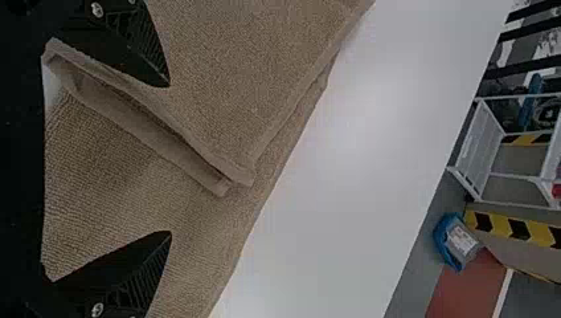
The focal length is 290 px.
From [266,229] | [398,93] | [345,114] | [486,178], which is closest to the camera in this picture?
[266,229]

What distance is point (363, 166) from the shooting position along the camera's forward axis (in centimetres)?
32.4

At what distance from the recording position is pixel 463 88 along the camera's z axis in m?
0.420

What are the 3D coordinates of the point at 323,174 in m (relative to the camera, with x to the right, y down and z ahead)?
(0.040, 0.017, 0.297)

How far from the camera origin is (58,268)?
7.23 inches

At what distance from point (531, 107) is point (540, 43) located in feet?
2.736

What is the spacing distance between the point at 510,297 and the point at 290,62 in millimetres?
3078

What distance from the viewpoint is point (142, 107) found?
0.654 feet

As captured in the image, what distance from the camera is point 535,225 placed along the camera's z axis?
160.5 cm

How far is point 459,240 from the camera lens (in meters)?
1.708

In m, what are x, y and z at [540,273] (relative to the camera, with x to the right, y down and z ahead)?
(1.798, 0.814, 2.008)

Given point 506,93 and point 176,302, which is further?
point 506,93

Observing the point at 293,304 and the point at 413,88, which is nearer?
the point at 293,304

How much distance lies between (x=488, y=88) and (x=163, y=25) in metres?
2.412

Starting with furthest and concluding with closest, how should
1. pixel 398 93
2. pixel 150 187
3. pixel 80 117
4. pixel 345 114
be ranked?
pixel 398 93
pixel 345 114
pixel 150 187
pixel 80 117

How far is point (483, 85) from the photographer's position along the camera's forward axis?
198.3cm

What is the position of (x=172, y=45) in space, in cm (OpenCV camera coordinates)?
(-8.1, -8.1, 20.6)

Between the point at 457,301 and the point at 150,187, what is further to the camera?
the point at 457,301

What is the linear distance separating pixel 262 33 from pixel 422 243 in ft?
5.983

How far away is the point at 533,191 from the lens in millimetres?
1702

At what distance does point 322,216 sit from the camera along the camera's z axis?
29.8 centimetres

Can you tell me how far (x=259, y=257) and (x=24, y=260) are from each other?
19.0 cm
